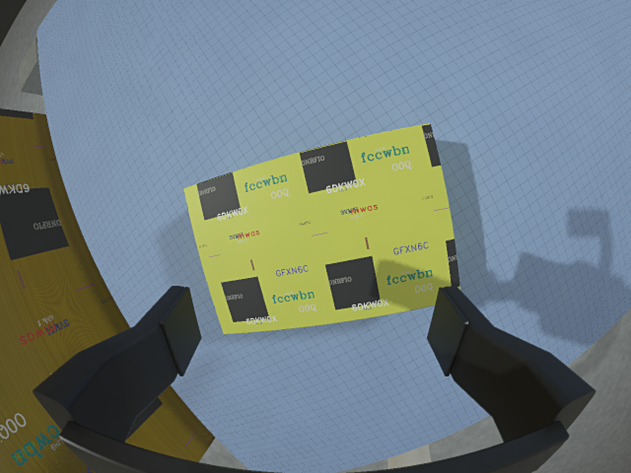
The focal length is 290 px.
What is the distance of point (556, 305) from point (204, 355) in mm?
361

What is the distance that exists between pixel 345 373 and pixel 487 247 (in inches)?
6.68

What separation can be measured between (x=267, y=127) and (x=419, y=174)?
13.2 cm

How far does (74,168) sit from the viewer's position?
0.911 feet

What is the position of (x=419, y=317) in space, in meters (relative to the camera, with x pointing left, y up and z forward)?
(-0.088, -0.069, 0.227)

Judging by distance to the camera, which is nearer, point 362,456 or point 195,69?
point 195,69

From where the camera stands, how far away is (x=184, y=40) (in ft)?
0.74

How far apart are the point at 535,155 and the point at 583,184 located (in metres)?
0.06

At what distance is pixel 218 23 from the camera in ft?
0.71

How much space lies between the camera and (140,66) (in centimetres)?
23.9

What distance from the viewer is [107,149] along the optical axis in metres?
0.26

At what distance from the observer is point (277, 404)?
0.879 ft

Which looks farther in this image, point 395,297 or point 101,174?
point 101,174

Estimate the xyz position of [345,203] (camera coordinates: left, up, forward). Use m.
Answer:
(-0.018, 0.020, 0.173)

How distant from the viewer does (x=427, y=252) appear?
0.553ft

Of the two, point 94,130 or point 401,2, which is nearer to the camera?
point 401,2

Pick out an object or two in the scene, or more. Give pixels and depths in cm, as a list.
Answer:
- box [327, 234]: 17.8 cm

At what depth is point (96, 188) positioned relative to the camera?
27.3cm
